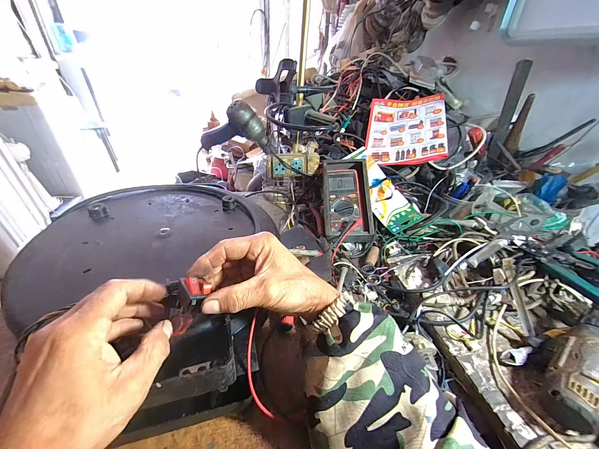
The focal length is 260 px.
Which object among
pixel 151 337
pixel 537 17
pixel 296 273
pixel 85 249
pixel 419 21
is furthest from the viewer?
pixel 419 21

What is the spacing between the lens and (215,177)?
2.379 meters

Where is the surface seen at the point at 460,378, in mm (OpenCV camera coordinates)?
(226, 216, 359)

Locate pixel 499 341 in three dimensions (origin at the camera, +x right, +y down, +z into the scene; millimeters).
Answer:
(308, 180, 394)

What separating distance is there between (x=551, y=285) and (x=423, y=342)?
0.970 ft

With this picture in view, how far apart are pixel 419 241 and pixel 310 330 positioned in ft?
1.429

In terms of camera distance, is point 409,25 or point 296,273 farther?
point 409,25

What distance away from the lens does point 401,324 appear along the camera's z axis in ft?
1.382

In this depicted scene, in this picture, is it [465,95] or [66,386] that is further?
[465,95]

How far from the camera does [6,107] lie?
1592 mm

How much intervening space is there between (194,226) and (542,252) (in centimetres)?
63.4

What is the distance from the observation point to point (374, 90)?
3.219 feet

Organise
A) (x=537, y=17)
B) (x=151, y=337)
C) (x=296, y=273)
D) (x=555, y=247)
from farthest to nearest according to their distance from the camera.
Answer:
(x=537, y=17)
(x=555, y=247)
(x=296, y=273)
(x=151, y=337)

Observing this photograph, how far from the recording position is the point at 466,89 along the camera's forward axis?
1.126 m

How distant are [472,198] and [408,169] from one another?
19.9 centimetres

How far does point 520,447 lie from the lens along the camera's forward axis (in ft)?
0.935

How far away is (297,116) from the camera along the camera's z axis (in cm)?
60.7

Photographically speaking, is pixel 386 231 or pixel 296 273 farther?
pixel 386 231

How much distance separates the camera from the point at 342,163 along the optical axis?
2.243 ft

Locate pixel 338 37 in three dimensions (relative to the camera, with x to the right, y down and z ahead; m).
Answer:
(0.248, -1.197, 1.639)

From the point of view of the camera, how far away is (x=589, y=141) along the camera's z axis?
2.615 feet

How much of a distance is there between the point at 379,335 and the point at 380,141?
647mm

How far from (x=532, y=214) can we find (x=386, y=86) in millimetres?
633
